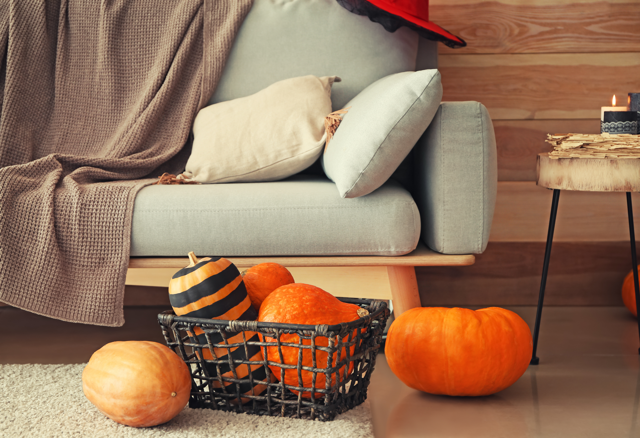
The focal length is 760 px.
Which is at a greater distance from the camera, the black and orange striped pumpkin at pixel column 219, row 303 or the beige throw pillow at pixel column 262, row 132? The beige throw pillow is further.
Which one's longer overall, the black woven wire basket at pixel column 265, row 374 or the large orange pumpkin on floor at pixel column 459, row 349? The black woven wire basket wins.
Given the black woven wire basket at pixel column 265, row 374 and the sofa seat cushion at pixel column 274, row 221, return the one farther from the camera. Farther: the sofa seat cushion
